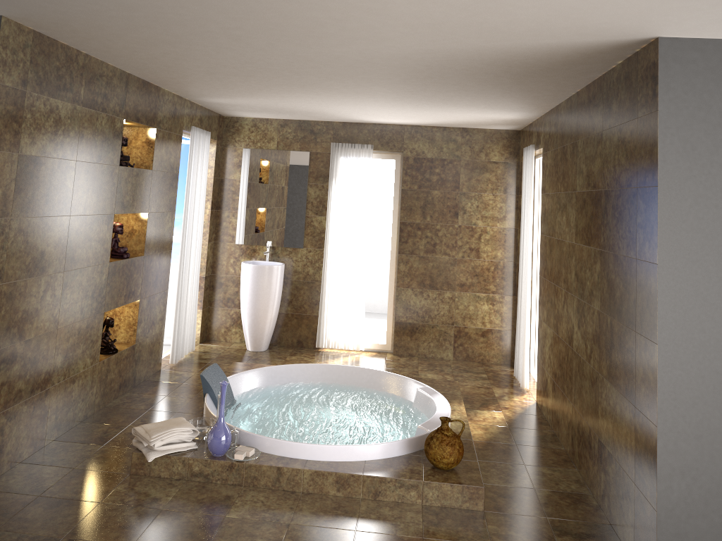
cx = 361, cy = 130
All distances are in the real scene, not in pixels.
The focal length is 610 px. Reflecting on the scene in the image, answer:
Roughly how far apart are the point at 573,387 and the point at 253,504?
2.19 meters

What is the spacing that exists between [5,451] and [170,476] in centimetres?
93

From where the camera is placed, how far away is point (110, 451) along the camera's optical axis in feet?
12.4

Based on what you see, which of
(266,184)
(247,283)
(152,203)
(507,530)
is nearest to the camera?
(507,530)

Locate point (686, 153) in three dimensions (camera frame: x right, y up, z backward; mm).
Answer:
(1517, -109, -2841)

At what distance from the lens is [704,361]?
2730 mm

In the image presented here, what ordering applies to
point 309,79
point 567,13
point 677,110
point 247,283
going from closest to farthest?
1. point 567,13
2. point 677,110
3. point 309,79
4. point 247,283

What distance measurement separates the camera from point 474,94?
469cm

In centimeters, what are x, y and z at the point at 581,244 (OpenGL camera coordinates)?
(147, -76, -407)

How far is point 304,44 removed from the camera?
11.3 feet

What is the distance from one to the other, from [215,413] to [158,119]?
2.40 m

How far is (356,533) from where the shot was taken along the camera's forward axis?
3.01 meters

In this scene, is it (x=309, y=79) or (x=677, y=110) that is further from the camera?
(x=309, y=79)

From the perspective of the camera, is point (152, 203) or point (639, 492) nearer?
point (639, 492)

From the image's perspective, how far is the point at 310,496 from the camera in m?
3.35

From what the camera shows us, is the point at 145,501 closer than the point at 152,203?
Yes

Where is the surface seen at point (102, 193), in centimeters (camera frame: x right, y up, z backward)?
(-184, -45, -435)

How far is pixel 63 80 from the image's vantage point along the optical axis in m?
3.81

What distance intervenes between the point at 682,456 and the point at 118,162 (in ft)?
12.9

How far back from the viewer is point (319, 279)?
6.70 m

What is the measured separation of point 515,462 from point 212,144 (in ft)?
14.3

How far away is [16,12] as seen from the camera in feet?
10.3

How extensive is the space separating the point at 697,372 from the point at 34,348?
3585mm
